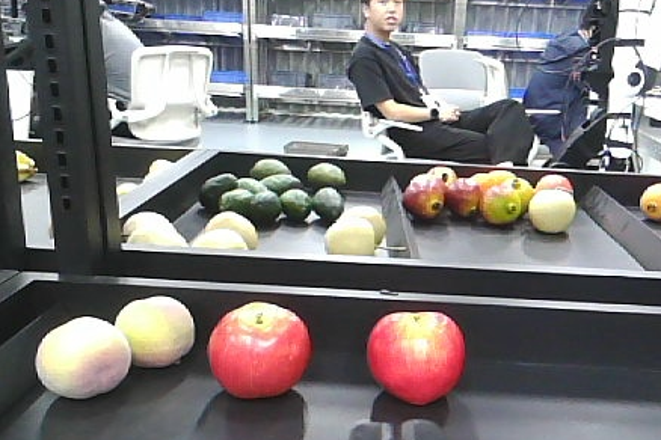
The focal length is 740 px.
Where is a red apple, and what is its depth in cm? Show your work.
Position in the image: (417, 348)
Edge pixels: (367, 358), (464, 358)
Size in the image = 464 − 367 = 97 px
Real size ≈ 9.6 cm
Distance = focal length × real size ÷ size in the image = 740 × 9.6 ÷ 97 = 73.2 cm
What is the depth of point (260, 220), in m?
1.309
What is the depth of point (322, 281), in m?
0.940
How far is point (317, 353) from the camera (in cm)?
84.5
